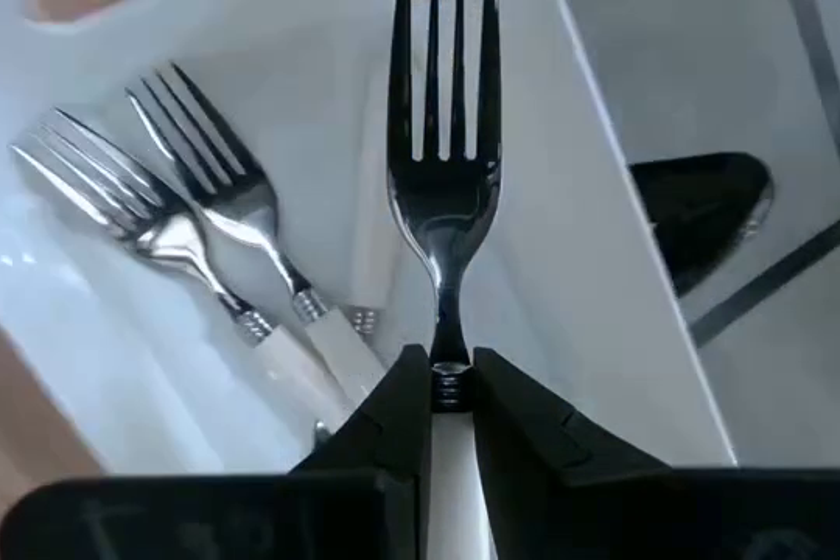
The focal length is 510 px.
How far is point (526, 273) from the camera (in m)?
0.184
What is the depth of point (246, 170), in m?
0.166
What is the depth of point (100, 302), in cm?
16.5
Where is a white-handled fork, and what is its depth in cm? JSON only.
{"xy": [123, 196], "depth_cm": 15.6}
